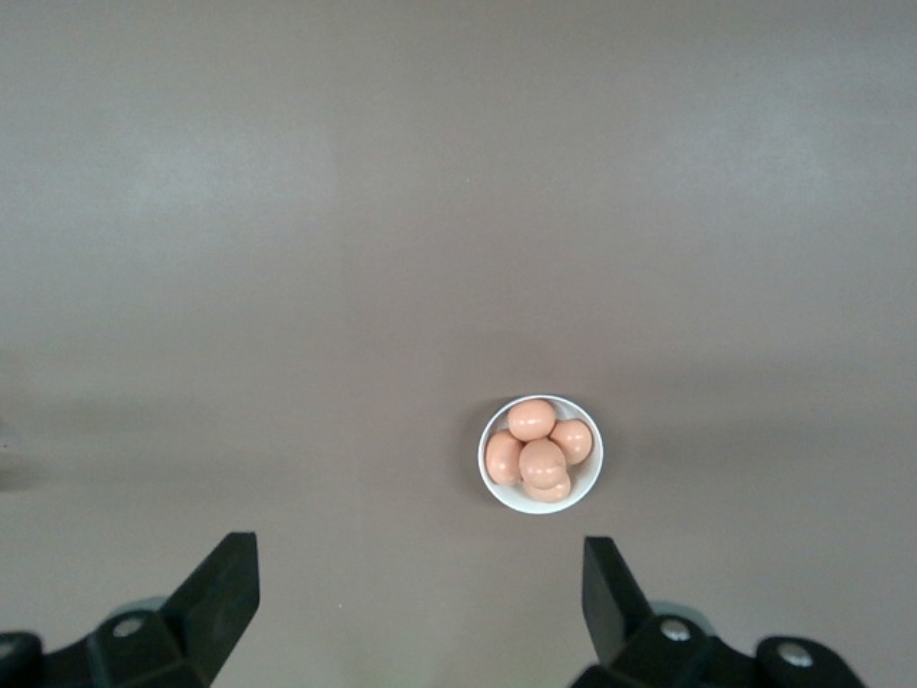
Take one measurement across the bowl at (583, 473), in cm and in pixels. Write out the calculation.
True span: about 12.0 cm
Edges: (479, 454), (602, 454)
Span in the image = 602 - 479 = 123 px
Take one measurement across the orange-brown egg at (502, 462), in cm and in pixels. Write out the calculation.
True span: about 5.0 cm
Edges: (501, 483), (505, 430)
Span in the image = sqrt((505 - 501)^2 + (483 - 430)^2) = 53 px
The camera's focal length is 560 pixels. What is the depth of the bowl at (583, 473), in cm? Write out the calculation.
Depth = focal length * true span / span in the image = 560 * 12.0 / 123 = 54.6 cm
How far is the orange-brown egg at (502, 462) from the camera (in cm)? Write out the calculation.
Depth = focal length * true span / span in the image = 560 * 5.0 / 53 = 52.8 cm
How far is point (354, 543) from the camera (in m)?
0.593
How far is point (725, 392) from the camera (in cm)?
56.5
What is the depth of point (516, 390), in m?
0.564
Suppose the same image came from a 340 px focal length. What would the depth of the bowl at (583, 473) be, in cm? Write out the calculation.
Depth = focal length * true span / span in the image = 340 * 12.0 / 123 = 33.2 cm
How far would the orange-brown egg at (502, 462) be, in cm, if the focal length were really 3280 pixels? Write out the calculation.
Depth = focal length * true span / span in the image = 3280 * 5.0 / 53 = 309.4 cm
